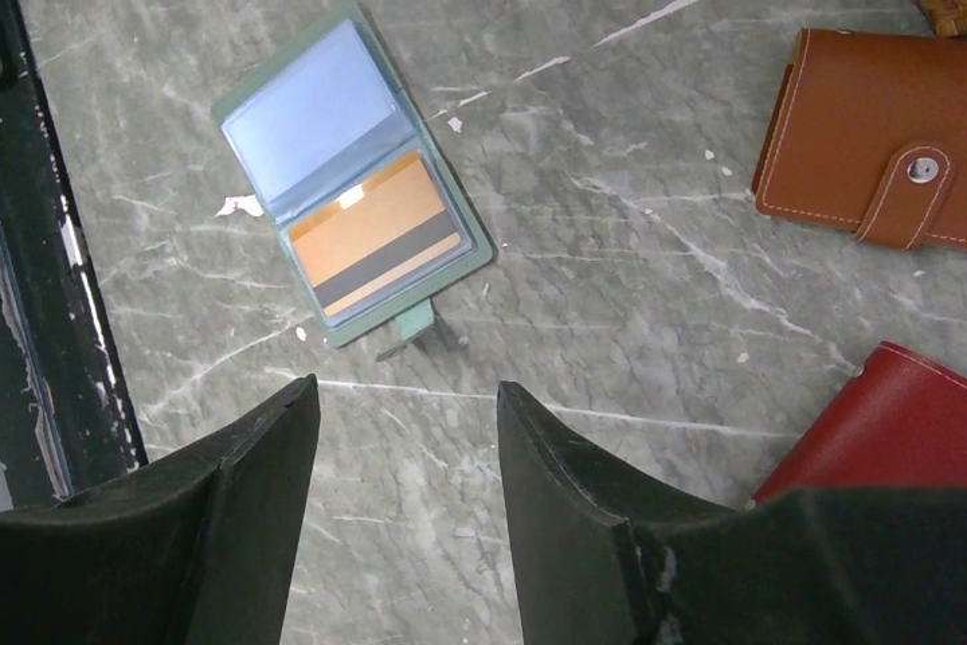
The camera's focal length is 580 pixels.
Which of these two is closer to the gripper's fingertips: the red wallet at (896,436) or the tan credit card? The tan credit card.
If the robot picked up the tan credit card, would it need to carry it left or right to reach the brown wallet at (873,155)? Right.
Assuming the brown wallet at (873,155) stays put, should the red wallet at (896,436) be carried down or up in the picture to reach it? Up.
